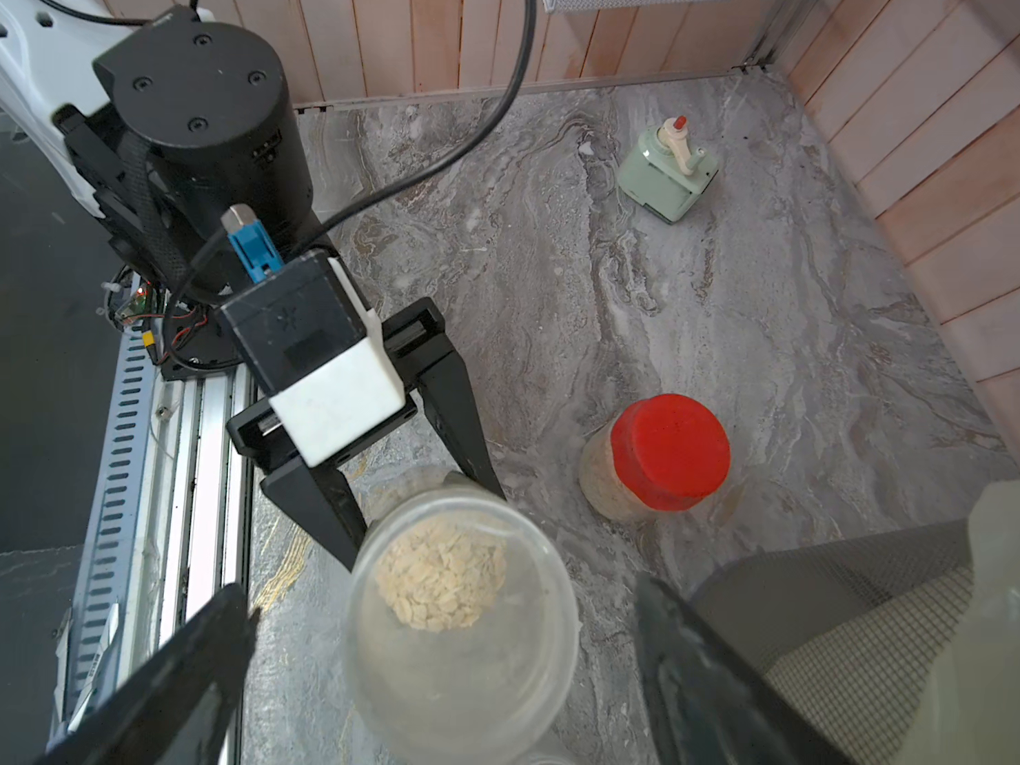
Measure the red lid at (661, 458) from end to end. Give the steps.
True span: about 7.1 cm
Opposite edges: (631, 489), (709, 411)
Span in pixels = sqrt((709 - 631)^2 + (489 - 411)^2) = 110 px
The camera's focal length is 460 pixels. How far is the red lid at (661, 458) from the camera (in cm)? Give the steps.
Depth = focal length * true span / span in pixels = 460 * 7.1 / 110 = 29.7 cm
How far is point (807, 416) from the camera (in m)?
0.444
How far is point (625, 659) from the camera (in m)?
0.366
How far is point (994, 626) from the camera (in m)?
0.144
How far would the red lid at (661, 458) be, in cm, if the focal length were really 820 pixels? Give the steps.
Depth = focal length * true span / span in pixels = 820 * 7.1 / 110 = 52.9 cm
